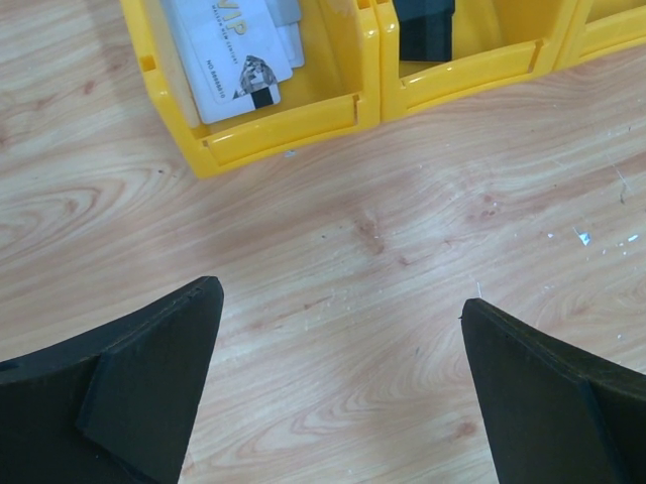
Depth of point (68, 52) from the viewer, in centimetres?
28.2cm

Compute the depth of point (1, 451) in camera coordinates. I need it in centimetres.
6.0cm

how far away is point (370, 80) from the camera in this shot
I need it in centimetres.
24.4cm

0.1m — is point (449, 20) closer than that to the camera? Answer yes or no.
no

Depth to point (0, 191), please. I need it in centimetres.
28.4cm

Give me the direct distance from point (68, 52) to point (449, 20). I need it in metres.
0.251m

